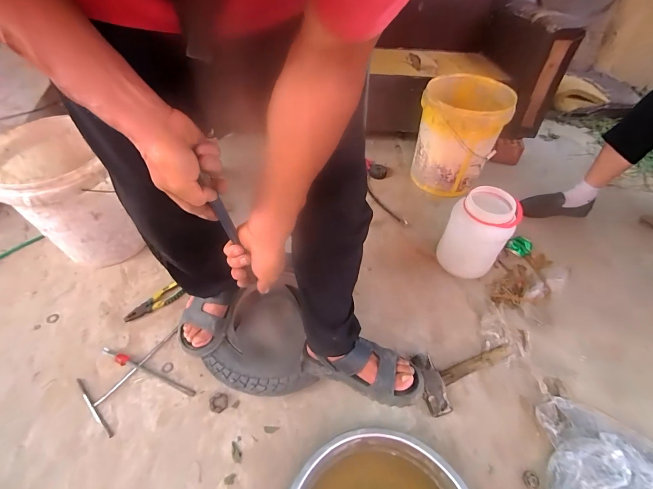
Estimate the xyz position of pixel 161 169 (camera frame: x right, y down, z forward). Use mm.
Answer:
(-181, -83, 360)

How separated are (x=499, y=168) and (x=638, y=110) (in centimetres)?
65.9

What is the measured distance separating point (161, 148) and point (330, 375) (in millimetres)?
579

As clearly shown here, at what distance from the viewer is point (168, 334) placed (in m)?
0.925

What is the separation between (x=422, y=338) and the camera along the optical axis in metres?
0.946

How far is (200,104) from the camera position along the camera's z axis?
55.1cm

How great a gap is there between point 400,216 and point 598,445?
2.747 feet

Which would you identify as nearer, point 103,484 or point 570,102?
point 103,484

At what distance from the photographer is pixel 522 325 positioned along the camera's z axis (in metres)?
0.964

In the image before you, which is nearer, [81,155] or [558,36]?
[81,155]

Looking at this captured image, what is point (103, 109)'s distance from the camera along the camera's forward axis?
328 mm

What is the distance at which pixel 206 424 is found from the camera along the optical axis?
79.0 cm

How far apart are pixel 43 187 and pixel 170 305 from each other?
42.8 cm

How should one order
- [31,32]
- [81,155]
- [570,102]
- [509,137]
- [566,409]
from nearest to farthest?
[31,32], [566,409], [81,155], [509,137], [570,102]

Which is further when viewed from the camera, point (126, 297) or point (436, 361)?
point (126, 297)

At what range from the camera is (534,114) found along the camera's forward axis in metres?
1.462

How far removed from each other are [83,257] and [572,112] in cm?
252.6

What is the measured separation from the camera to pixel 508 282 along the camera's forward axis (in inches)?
42.17

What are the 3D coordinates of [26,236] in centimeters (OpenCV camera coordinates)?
(-107.8, -2.7, 118.2)

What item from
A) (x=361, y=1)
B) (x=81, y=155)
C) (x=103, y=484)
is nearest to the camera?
(x=361, y=1)

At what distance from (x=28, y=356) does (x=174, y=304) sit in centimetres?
37.2

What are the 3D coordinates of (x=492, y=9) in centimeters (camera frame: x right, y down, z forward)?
(81.3, -115.6, 161.2)

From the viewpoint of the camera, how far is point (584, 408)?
836mm
